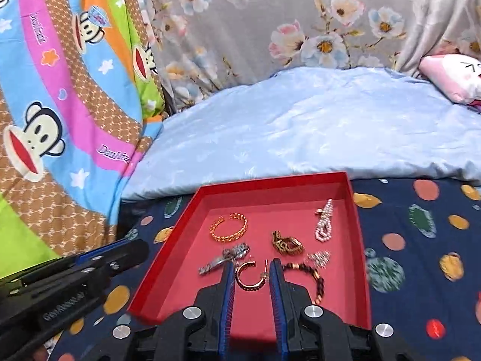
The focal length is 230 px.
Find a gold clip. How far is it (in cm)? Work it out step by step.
Position in the image: (286, 242)
Opposite edges: (272, 239), (303, 252)
Span in pixels = sqrt((303 - 272)^2 + (252 - 239)^2) = 34 px
Real span ≈ 4.5 cm
Distance from the camera = focal length * real span / span in pixels = 230 * 4.5 / 34 = 30.4 cm
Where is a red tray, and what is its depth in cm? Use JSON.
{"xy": [340, 253], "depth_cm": 27.0}
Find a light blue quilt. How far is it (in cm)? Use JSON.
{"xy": [326, 138], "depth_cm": 45.0}
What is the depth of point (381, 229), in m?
0.278
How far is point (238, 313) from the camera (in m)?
0.244
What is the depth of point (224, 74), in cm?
101.5
